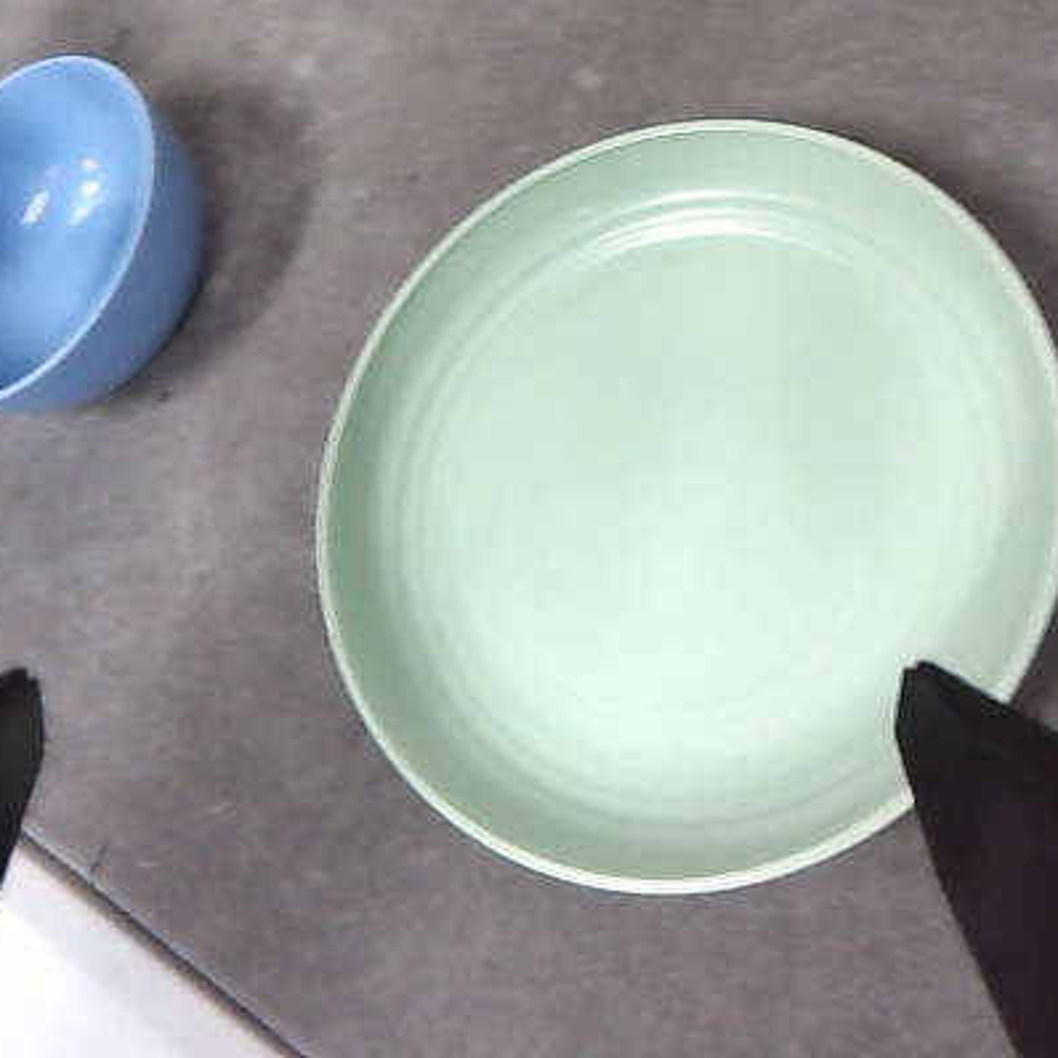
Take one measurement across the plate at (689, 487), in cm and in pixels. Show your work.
True size ≈ 19.5 cm
Edges: (424, 799), (961, 210)
Apparent size = √((961 − 424)² + (799 − 210)²) = 797 px
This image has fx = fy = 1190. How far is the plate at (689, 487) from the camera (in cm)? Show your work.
Depth = focal length × true size / apparent size = 1190 × 19.5 / 797 = 29.1 cm
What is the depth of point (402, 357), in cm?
35.7
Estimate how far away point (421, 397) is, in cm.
36.0
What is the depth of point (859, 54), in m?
0.344
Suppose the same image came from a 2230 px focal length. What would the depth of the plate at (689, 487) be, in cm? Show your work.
Depth = focal length × true size / apparent size = 2230 × 19.5 / 797 = 54.6 cm
